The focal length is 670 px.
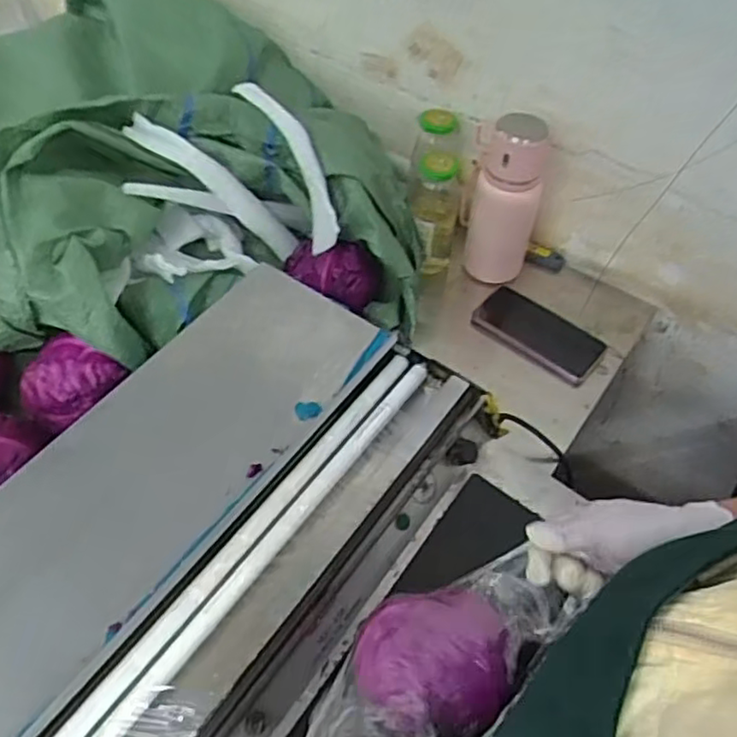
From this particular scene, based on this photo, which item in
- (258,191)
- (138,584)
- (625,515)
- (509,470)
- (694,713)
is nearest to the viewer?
(694,713)

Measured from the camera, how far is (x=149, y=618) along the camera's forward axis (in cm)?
48.0

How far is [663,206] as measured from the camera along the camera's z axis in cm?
78.2

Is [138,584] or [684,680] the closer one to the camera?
[684,680]

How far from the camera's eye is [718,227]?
0.766m

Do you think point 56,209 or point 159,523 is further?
point 56,209

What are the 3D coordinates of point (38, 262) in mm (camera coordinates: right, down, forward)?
(-317, -102, 645)

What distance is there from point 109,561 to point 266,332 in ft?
0.781

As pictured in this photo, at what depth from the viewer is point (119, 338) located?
2.197 ft

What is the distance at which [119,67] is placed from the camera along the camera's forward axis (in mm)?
830

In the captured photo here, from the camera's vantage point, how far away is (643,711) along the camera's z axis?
266 millimetres

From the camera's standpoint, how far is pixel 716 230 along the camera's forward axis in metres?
0.768

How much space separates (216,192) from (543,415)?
0.456 meters

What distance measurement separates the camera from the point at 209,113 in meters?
0.757

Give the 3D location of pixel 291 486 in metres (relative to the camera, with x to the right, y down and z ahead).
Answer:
(-0.062, 0.095, 0.546)

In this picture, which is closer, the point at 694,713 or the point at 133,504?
the point at 694,713

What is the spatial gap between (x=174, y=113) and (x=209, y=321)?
26.9 centimetres

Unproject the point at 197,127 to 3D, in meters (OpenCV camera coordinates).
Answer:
(-0.190, -0.268, 0.750)

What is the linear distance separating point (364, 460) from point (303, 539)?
0.087m

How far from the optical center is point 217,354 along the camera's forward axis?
0.611m

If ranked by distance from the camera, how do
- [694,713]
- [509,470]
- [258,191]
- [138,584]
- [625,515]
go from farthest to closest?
[258,191] → [509,470] → [138,584] → [625,515] → [694,713]

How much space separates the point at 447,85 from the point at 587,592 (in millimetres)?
589

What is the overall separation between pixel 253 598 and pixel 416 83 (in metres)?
0.608
